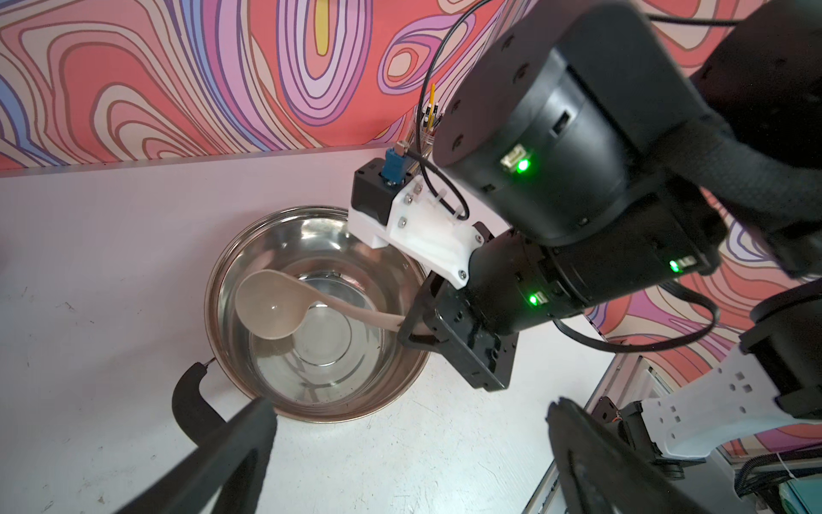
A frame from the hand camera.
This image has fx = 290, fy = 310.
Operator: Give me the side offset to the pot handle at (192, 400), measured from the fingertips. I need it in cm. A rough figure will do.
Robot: left by 18 centimeters
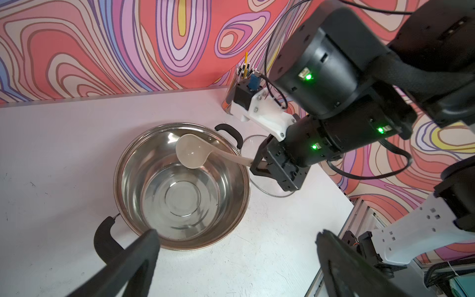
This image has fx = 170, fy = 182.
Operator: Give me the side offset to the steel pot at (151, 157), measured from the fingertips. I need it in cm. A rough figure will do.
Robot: left by 20 centimeters
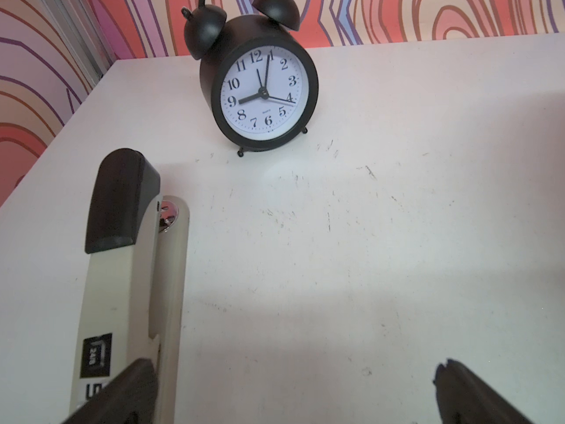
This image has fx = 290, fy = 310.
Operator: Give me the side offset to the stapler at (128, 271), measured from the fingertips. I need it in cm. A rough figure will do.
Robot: left by 8 centimeters
